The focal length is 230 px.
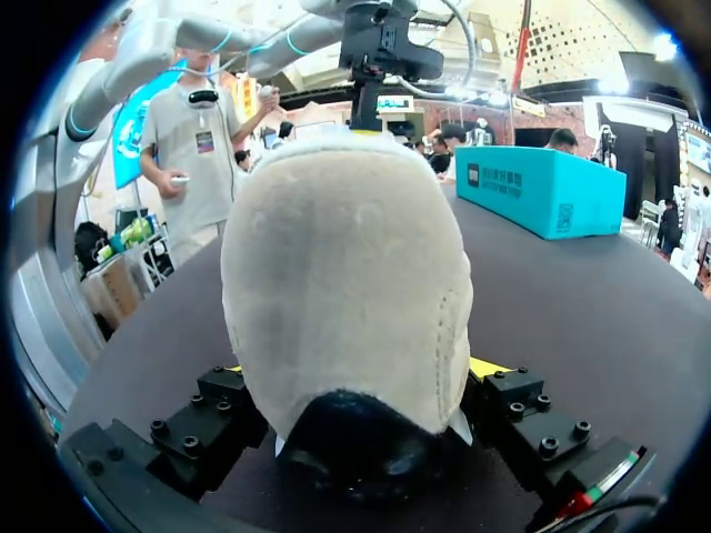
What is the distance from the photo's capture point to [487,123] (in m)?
3.52

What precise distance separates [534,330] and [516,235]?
218 mm

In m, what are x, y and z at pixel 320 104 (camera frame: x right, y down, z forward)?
(-1.437, -4.747, 5.243)

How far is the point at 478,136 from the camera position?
3531mm

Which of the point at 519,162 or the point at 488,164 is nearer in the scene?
the point at 519,162

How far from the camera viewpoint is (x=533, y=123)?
3.85 m

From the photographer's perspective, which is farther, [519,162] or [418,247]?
[519,162]

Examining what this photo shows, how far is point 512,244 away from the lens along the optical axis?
0.28m

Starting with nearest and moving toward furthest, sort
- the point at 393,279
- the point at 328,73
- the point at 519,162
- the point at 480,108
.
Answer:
1. the point at 393,279
2. the point at 519,162
3. the point at 480,108
4. the point at 328,73

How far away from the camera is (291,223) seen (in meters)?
0.05

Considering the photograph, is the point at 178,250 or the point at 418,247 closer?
the point at 418,247

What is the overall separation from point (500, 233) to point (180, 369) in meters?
0.43

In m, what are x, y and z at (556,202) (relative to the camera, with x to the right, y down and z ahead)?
(0.274, -0.105, 0.256)

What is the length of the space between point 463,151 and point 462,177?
69 mm

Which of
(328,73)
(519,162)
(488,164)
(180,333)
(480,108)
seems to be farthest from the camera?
(328,73)

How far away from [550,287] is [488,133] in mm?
4994

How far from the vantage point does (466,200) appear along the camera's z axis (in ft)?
1.79

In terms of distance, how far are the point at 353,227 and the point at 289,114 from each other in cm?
710.6

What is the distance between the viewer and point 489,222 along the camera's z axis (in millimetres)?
371

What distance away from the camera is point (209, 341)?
0.539ft

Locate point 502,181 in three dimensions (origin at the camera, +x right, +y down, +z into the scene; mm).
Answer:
(251, -175, 372)

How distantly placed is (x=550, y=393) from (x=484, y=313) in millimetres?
87

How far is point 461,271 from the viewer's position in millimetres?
60
